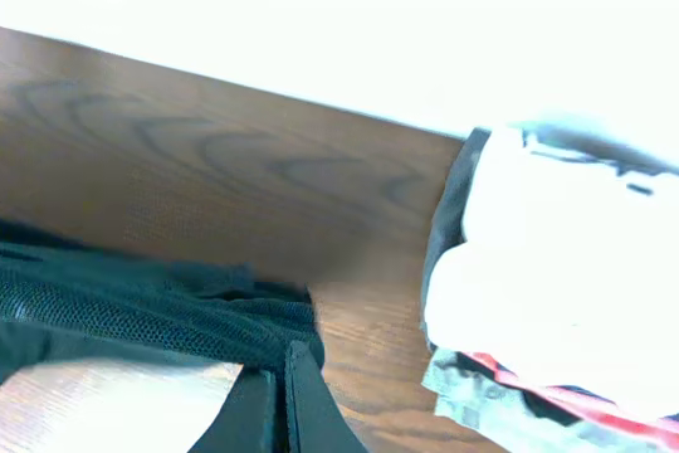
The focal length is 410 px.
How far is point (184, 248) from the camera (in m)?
0.49
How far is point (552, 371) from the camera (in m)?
0.31
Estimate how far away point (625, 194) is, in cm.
32.4
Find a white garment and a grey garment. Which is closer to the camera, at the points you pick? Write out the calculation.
White garment: pixel (556, 295), depth ≈ 32.2 cm
Grey garment: pixel (483, 404), depth ≈ 36.9 cm
Depths: 32.2 < 36.9
Answer: white garment
